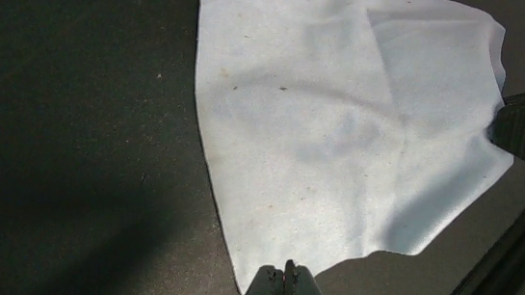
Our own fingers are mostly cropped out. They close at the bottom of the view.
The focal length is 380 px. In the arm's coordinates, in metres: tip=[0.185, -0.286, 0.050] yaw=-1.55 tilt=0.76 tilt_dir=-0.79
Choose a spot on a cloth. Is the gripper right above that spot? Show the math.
Cloth: pixel (350, 100)
Going straight down, the gripper lands at: (217, 254)
Error right in the image ≈ 0.054 m
Error up in the image ≈ 0.059 m
Image right, in the arm's axes = (cos(yaw), sin(yaw)) = (cos(-1.55), sin(-1.55)) = (0.021, -1.000)
Image up, in the arm's axes = (-sin(yaw), cos(yaw)) = (1.000, 0.021)
Move = error right * image right + error up * image up = 0.054 * (0.021, -1.000) + 0.059 * (1.000, 0.021) = (0.060, -0.053) m
New position = tip + move = (0.185, -0.286) + (0.060, -0.053) = (0.245, -0.339) m
Length of the move = sqrt(0.060^2 + (-0.053)^2) = 0.080 m
Lined up (within 0.02 m)? 0.080 >= 0.02, so no
